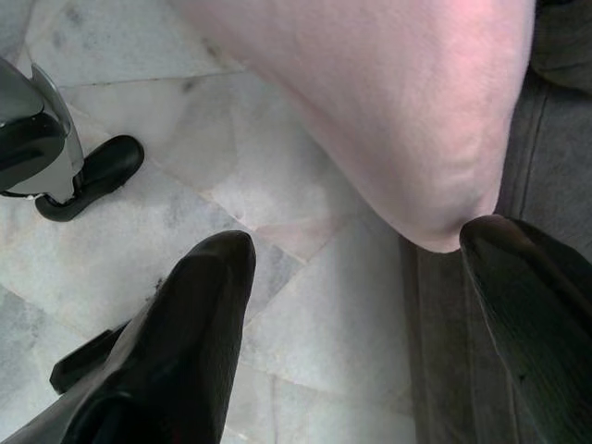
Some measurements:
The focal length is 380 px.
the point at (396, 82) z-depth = 7.6 cm
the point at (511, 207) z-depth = 27.0 cm
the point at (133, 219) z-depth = 63.5 cm
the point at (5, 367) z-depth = 63.8 cm
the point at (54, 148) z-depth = 34.2 cm
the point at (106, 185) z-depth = 61.1 cm
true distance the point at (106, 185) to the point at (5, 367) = 36.4 cm
